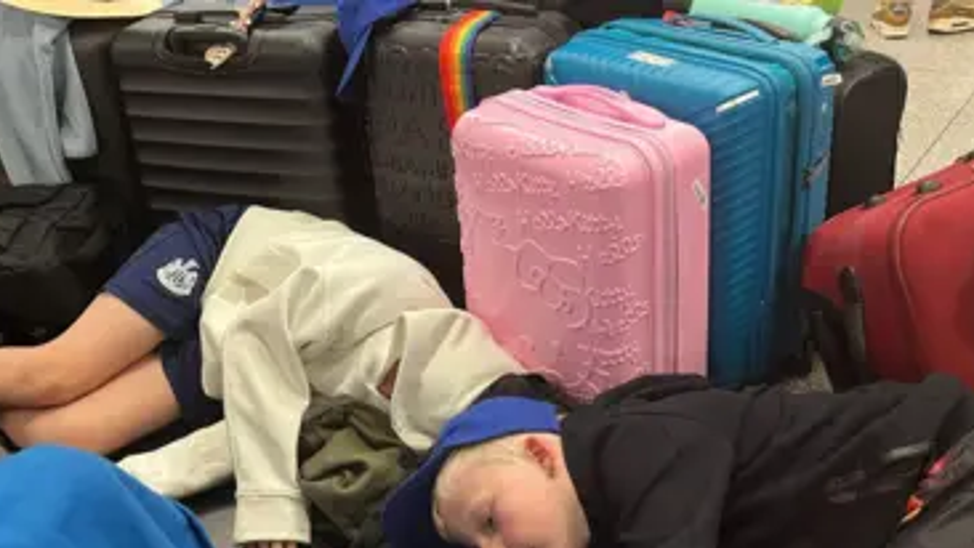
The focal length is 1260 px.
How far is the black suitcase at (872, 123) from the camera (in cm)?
182.1
